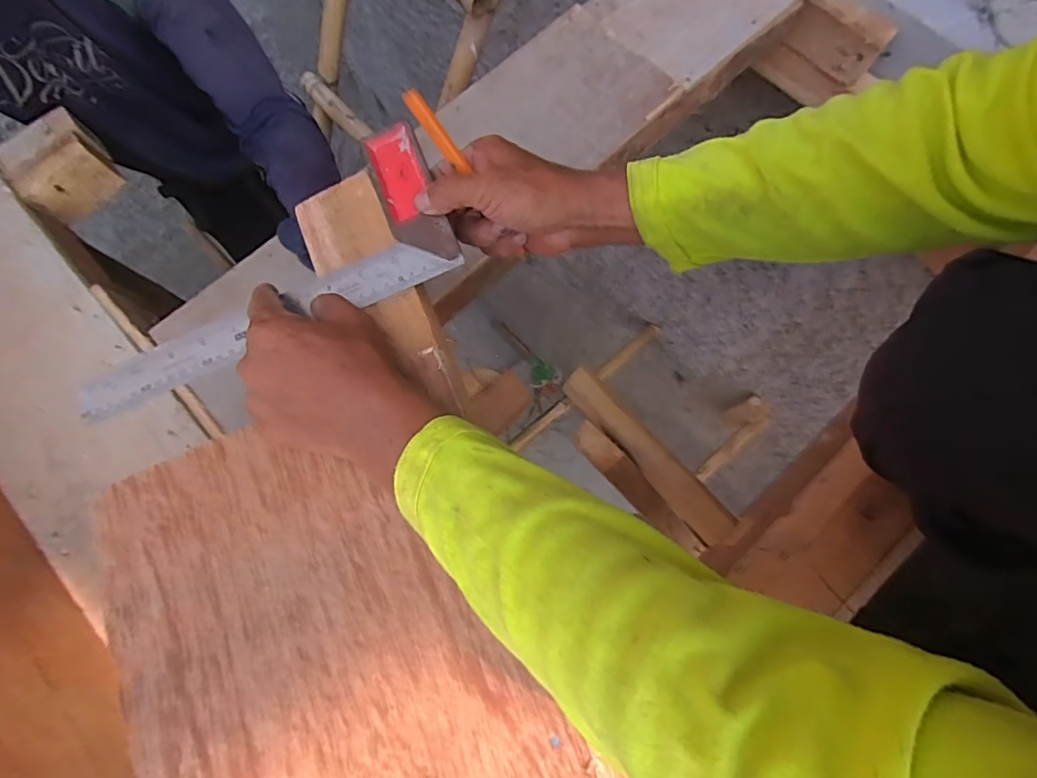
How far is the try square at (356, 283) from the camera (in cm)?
36.9
